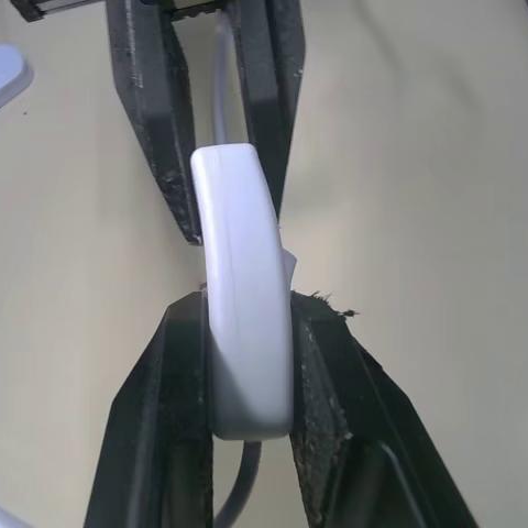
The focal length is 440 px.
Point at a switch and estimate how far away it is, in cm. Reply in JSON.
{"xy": [241, 318], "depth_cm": 7.3}
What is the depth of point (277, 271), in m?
0.076
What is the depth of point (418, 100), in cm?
19.4
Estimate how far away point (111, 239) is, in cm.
20.7
